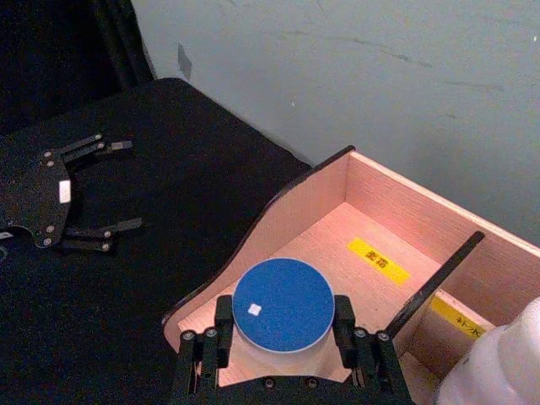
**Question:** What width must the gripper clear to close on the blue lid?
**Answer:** Roughly 4.6 centimeters

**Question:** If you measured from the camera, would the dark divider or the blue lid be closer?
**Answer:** The blue lid

